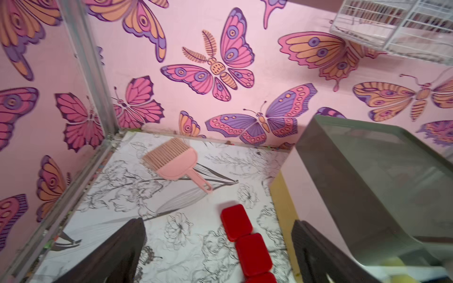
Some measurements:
How much left-right adjustment before the fingers are lined up with the pink handle? 68 millimeters to the left.
Would the gripper have to move left or right to meet the pink brush? Left.
Question for the scene: gripper goes 200 millimeters ahead in its facing direction — is the pink brush still beyond it? (Y/N) Y.
